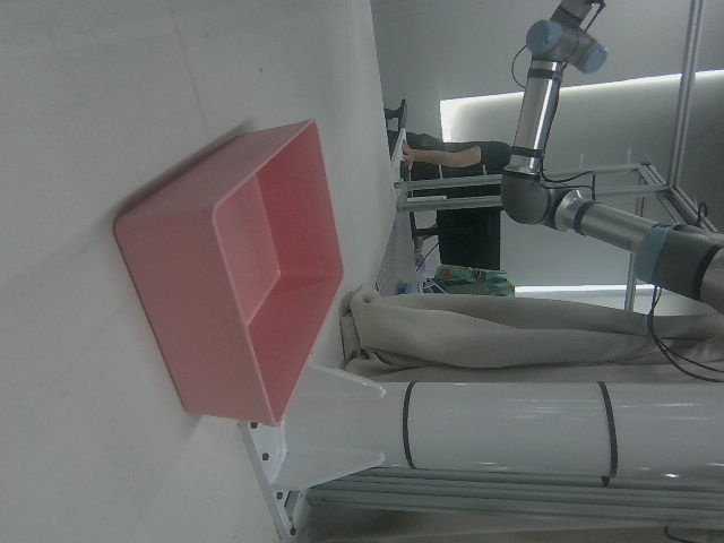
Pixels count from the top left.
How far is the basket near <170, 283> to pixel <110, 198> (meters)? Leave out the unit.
0.087

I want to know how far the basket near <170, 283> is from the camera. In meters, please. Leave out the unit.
0.458

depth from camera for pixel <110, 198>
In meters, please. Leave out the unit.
0.447

